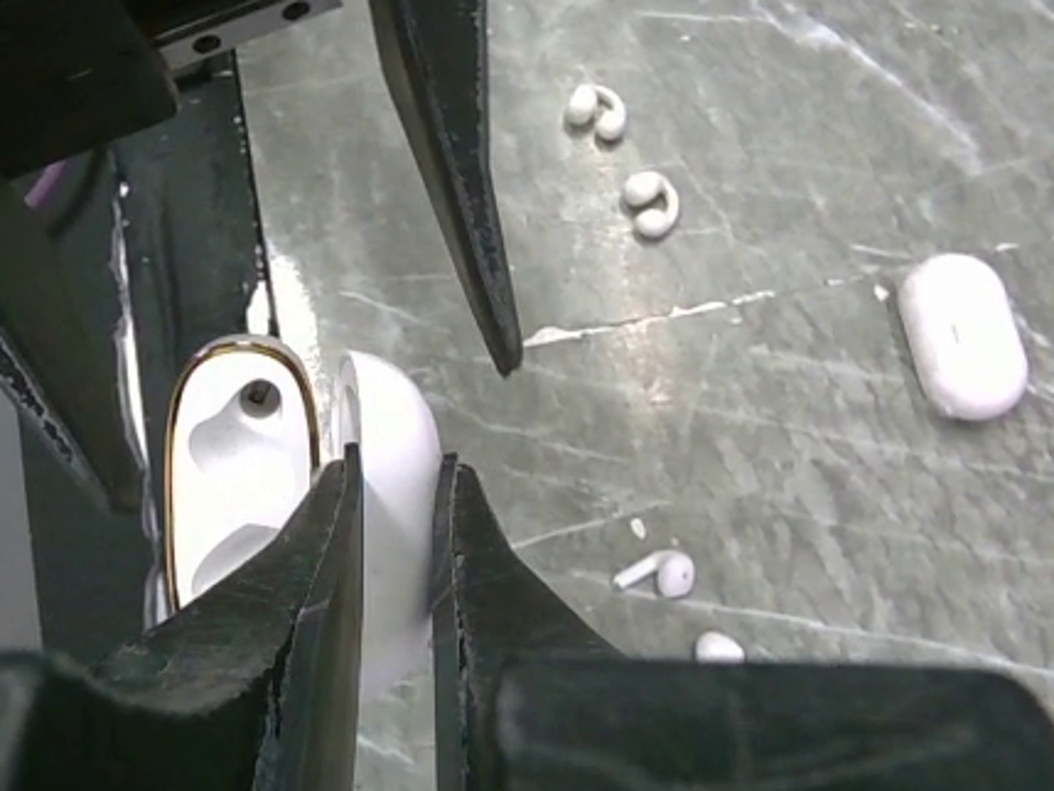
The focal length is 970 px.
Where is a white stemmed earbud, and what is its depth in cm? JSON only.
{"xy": [644, 187], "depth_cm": 41.1}
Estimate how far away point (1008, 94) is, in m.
0.417
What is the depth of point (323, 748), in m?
0.091
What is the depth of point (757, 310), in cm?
40.7
